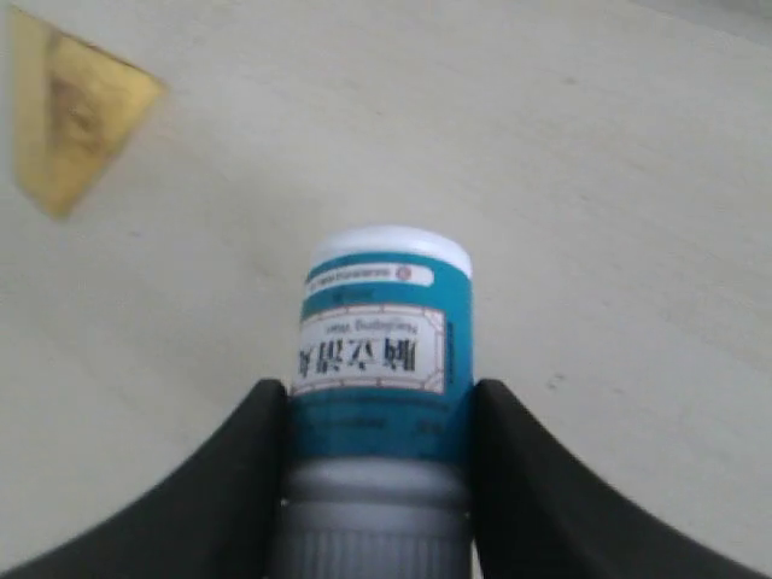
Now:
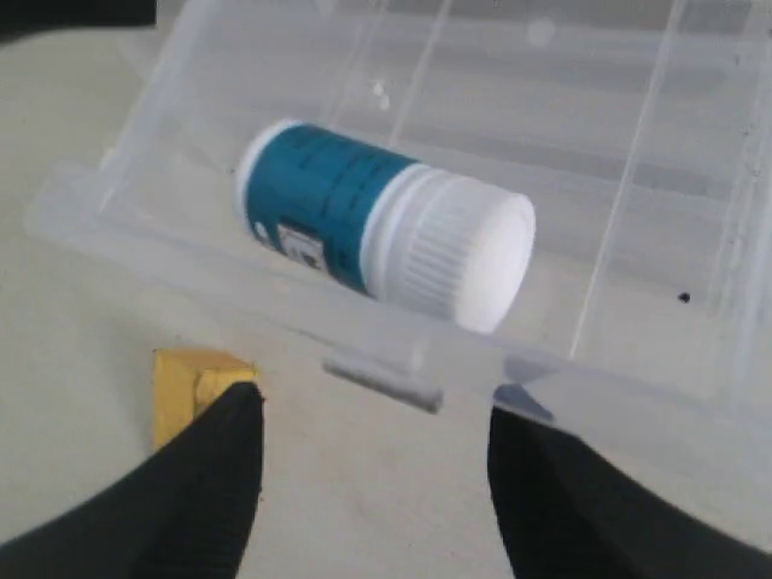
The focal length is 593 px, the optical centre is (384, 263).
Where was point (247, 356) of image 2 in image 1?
[166, 71]
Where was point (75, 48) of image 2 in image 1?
out of view
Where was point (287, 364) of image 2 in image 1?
[211, 85]
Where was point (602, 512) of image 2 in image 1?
on the gripper
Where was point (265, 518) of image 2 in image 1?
[129, 256]
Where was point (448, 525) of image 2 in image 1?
hidden
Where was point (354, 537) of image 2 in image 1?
[231, 295]
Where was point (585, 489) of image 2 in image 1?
on the gripper
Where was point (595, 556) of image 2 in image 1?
on the gripper
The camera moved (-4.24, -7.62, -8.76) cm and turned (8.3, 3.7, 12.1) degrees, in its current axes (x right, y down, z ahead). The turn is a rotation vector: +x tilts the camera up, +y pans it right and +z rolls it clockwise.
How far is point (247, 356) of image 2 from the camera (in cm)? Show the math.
Match in image 1: (166, 71)
Lens distortion: small
Without the rotation = (166, 71) rotated by (-8.3, -3.7, -12.1) degrees = (102, 211)
Shift in x = 102 - 247 = -145 px
Pixels from centre = 102 - 384 = -282 px
Depth = (focal length * move right - pixels from centre * move ahead) / shift = (593 * (-4.24) - (-282) * (-8.76)) / (-145) = (-2514.32 - 2470.32) / (-145) = -4984.64 / (-145) = 34.4 cm
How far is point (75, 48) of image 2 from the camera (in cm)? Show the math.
Match in image 1: out of view, so can't triangulate
Depth ≈ 60.2 cm
